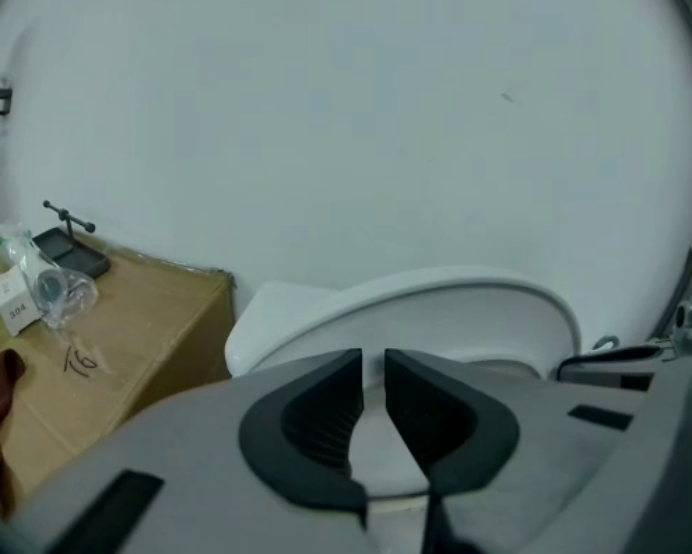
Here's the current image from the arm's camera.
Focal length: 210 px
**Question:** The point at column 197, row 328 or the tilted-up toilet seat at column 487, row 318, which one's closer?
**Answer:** the tilted-up toilet seat at column 487, row 318

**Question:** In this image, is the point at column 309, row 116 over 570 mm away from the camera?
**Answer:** no

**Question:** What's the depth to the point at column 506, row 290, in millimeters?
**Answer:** 115 mm

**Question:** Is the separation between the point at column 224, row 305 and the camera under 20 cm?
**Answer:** no

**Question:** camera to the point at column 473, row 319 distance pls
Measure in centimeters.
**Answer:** 11.6 cm

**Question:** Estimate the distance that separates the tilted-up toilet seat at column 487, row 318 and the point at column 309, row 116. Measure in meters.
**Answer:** 0.305 m

